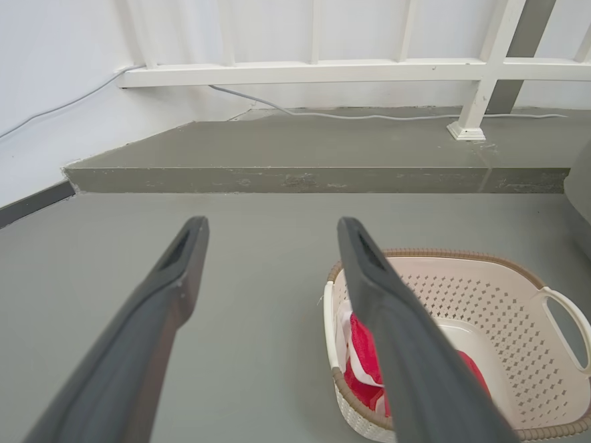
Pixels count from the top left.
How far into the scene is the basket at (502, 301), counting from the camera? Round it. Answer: The depth is 50 centimeters.
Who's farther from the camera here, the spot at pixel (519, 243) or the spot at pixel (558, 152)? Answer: The more distant is the spot at pixel (558, 152).
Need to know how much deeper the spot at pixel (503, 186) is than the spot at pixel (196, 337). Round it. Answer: Estimated 26 centimeters.
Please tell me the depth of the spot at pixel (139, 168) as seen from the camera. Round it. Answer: The depth is 75 centimeters.
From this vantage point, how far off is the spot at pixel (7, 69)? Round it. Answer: Close to 57 centimeters.
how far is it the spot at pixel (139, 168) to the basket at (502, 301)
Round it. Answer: Roughly 76 centimeters.
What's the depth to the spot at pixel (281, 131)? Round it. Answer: Roughly 88 centimeters.
